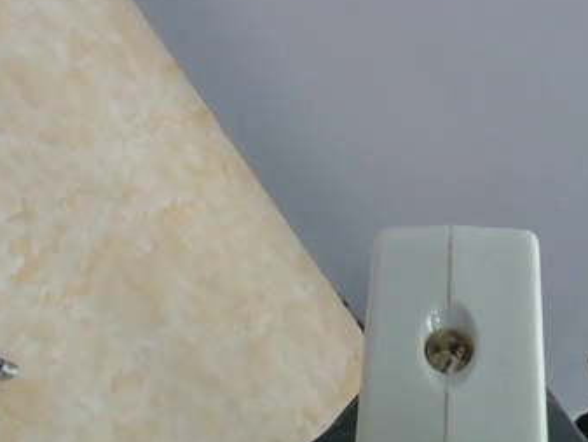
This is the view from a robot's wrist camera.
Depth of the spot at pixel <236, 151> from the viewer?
83 cm.

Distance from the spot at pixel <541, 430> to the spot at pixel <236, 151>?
77 cm.

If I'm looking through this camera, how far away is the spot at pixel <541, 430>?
7 cm.

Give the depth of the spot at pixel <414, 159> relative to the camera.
81 cm.

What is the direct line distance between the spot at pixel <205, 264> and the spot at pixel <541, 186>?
35 cm.

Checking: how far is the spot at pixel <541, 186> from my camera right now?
77 cm.

